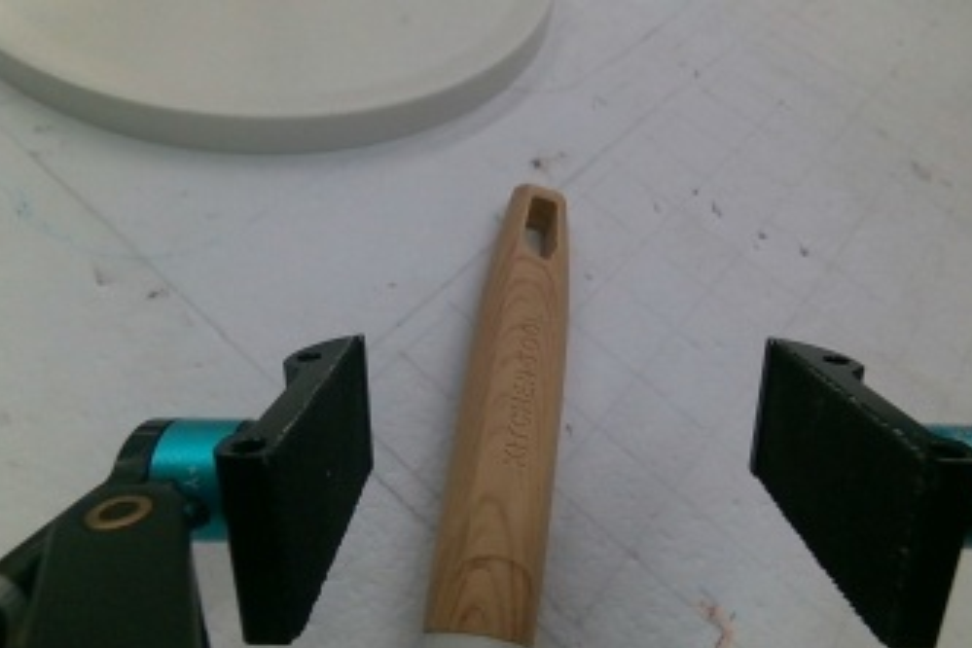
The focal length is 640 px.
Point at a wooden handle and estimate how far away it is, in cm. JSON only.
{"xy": [500, 474], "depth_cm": 12.7}
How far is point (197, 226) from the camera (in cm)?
16.5
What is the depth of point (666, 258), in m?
0.19
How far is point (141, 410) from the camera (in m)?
0.14
